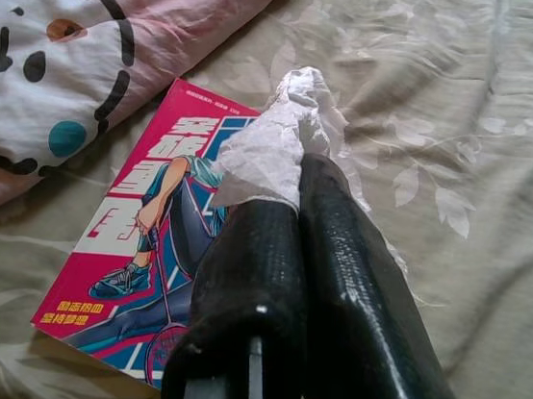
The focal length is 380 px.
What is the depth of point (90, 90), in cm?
24.6
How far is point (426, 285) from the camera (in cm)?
24.6
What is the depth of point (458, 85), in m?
0.303
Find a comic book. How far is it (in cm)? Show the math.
Position in the image: (115, 303)
Edges: (94, 356), (213, 94)
Span in pixels = sqrt((213 - 94)^2 + (356 - 94)^2) = 288 px
Physical span: about 18.0 cm
Depth = focal length * physical span / span in pixels = 380 * 18.0 / 288 = 23.8 cm
